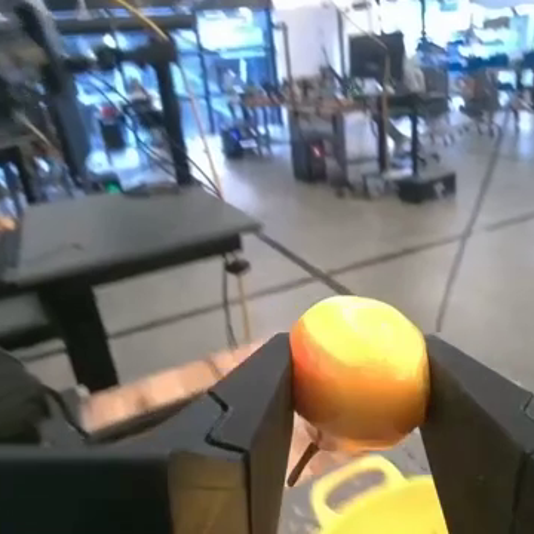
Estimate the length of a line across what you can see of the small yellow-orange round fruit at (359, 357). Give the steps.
Physical span ≈ 2.9 cm
Edge pixels: (356, 297), (364, 448)
Span in the image = √((364 − 356)² + (448 − 297)²) = 151 px
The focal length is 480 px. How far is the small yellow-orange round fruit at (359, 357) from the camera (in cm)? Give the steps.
Distance from the camera = focal length × physical span ÷ span in the image = 480 × 2.9 ÷ 151 = 9.2 cm
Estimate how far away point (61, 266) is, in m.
0.86
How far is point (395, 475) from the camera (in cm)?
26.6
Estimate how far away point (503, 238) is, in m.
3.57
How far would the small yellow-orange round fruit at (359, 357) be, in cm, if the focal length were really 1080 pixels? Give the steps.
Distance from the camera = focal length × physical span ÷ span in the image = 1080 × 2.9 ÷ 151 = 20.7 cm
